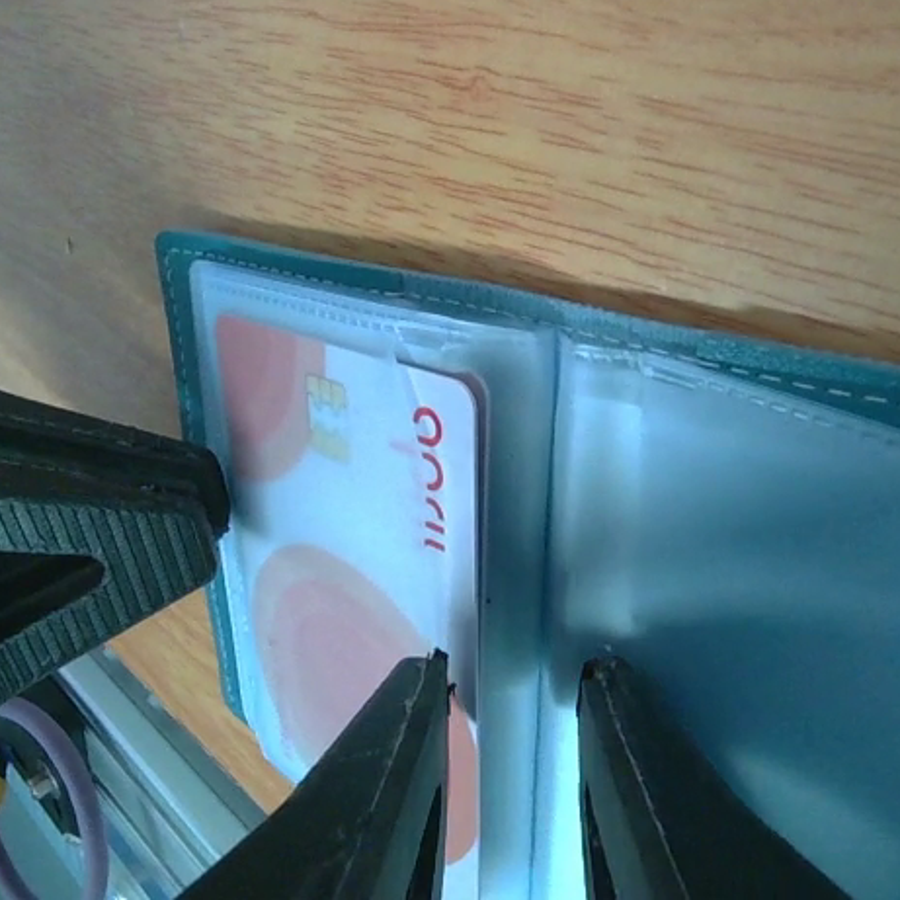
How should the gripper move laterally to back off from the card holder at (x=867, y=567): to the right or to the left? -> Left
So if the card holder at (x=867, y=567) were to go to where the pale credit card at (x=354, y=446) is, what's that move in the camera's left/right, up/down and forward/back? [cm] -> Left: 5.3 centimetres, then up: 1.0 centimetres, then forward: 3.1 centimetres
